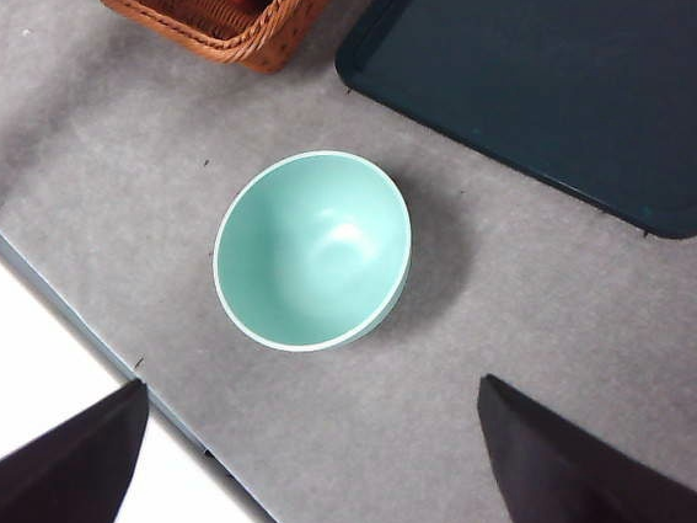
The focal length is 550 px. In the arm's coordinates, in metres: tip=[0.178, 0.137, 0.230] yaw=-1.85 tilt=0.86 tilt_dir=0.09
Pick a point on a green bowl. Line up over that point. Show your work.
Green bowl: pixel (311, 250)
Where the gripper would land: (458, 463)
Gap right in the image: about -0.080 m
Gap up in the image: about 0.132 m
Image right, in the arm's axes = (cos(yaw), sin(yaw)) = (cos(-1.85), sin(-1.85)) = (-0.276, -0.961)
Image up, in the arm's axes = (-sin(yaw), cos(yaw)) = (0.961, -0.276)
Move = gap right * image right + gap up * image up = -0.080 * (-0.276, -0.961) + 0.132 * (0.961, -0.276) = (0.149, 0.040) m
New position = tip + move = (0.178, 0.137) + (0.149, 0.040) = (0.327, 0.177) m
Length of the move = sqrt(0.149^2 + 0.040^2) = 0.154 m
Already lined up (within 0.02 m)? 0.154 >= 0.02, so no
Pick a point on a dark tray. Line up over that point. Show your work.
Dark tray: pixel (548, 80)
Where the gripper would land: (458, 463)
Gap right in the image: about 0.079 m
Gap up in the image: about 0.225 m
Image right, in the arm's axes = (cos(yaw), sin(yaw)) = (cos(-1.85), sin(-1.85)) = (-0.276, -0.961)
Image up, in the arm's axes = (-sin(yaw), cos(yaw)) = (0.961, -0.276)
Move = gap right * image right + gap up * image up = 0.079 * (-0.276, -0.961) + 0.225 * (0.961, -0.276) = (0.194, -0.138) m
New position = tip + move = (0.178, 0.137) + (0.194, -0.138) = (0.372, -0.001) m
Length of the move = sqrt(0.194^2 + (-0.138)^2) = 0.238 m
Already lined up (within 0.02 m)? 0.238 >= 0.02, so no
